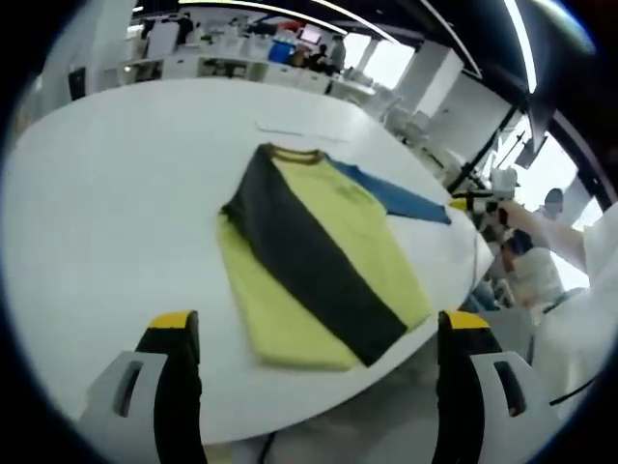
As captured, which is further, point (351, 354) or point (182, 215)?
point (182, 215)

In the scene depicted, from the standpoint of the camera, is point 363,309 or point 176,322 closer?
point 176,322

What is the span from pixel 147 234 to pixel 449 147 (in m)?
5.237

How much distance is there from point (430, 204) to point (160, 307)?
67.2 centimetres

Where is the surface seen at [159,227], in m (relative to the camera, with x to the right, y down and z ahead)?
(-0.213, 0.001, 0.217)

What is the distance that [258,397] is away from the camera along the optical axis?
0.144 metres

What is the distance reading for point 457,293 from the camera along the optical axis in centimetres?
35.3

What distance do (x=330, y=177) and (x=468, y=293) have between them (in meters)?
0.425

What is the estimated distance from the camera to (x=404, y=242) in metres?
0.392

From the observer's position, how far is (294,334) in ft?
0.663

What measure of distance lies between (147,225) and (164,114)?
40.9cm

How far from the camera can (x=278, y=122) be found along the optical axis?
546 millimetres

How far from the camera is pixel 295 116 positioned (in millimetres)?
627

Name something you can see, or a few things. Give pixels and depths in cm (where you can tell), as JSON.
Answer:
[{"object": "yellow shirt", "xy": [338, 232], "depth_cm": 33.4}, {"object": "white round table", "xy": [106, 213]}, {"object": "dark grey band", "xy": [299, 251]}]

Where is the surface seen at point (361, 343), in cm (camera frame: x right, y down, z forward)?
(5.6, 14.6, 22.3)

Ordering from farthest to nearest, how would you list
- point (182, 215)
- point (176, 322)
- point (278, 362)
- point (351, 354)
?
point (182, 215)
point (351, 354)
point (278, 362)
point (176, 322)

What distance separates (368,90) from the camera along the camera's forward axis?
2.743m

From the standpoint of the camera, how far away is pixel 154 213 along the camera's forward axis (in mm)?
226
